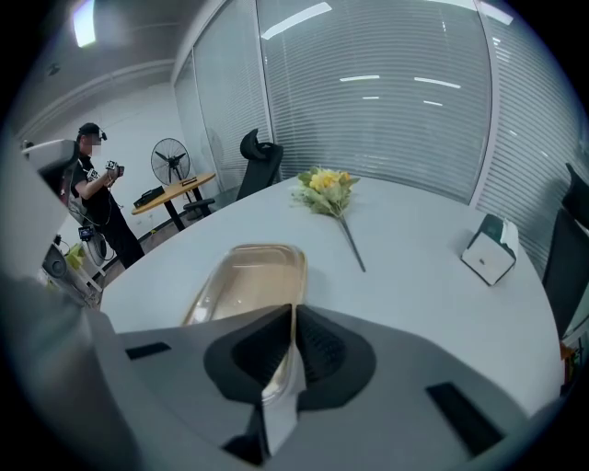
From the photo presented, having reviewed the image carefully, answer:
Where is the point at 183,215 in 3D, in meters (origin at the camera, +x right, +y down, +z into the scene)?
(-2.218, -0.407, 2.272)

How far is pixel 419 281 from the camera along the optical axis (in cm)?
16.2

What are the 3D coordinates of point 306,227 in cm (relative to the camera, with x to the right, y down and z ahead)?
(2.2, -1.9, 29.8)

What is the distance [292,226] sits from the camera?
0.307 metres

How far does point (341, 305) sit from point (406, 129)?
66.7 centimetres

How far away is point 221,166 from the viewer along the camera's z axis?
55.54 inches

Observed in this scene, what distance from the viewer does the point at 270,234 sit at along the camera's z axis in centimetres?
29.2

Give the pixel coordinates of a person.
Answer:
(93, 176)

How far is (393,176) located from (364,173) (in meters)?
0.133

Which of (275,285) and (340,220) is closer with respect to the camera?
(275,285)

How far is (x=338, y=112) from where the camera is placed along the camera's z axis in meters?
0.499

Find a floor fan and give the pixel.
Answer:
(170, 157)

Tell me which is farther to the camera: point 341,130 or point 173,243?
point 341,130

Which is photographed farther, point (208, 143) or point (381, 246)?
point (208, 143)

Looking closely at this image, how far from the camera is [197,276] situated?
0.213 meters

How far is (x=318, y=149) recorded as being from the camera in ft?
2.193

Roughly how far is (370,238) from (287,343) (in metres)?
0.230

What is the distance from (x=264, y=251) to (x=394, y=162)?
2.123ft

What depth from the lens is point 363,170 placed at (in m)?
0.591
